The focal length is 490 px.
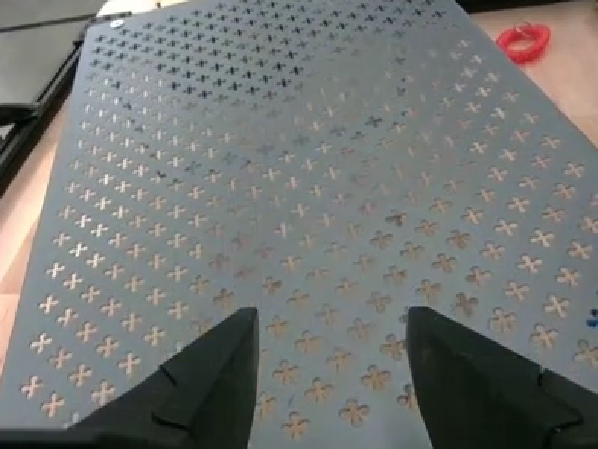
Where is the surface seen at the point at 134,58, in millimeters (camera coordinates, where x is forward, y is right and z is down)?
(285, -95, -96)

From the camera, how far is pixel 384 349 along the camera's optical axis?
0.14m

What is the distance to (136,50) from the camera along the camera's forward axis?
0.29 metres

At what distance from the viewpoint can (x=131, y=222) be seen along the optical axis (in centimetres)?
19.1

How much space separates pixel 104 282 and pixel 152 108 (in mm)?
105

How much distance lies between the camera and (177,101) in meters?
0.24

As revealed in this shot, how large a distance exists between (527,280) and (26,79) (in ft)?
9.93

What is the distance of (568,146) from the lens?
0.578ft

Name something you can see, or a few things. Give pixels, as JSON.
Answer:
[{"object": "grey mesh tray", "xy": [302, 160]}]

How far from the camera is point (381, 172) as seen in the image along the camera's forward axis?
18.4cm

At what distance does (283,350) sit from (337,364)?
16 millimetres

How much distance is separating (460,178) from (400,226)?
0.03 m

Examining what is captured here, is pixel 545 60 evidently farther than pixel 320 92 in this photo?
Yes

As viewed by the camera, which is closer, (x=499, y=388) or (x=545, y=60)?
(x=499, y=388)

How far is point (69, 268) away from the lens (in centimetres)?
18.0

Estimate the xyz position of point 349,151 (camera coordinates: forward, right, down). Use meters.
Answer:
(0.196, 0.020, -0.029)

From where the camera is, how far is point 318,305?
149mm

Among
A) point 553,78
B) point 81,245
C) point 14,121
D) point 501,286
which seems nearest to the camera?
point 501,286
